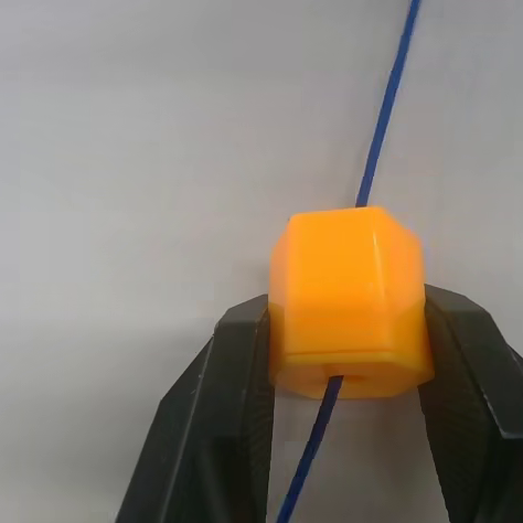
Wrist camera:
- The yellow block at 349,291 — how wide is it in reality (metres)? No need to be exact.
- 0.03 metres
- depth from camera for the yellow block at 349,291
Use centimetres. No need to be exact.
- 8 centimetres
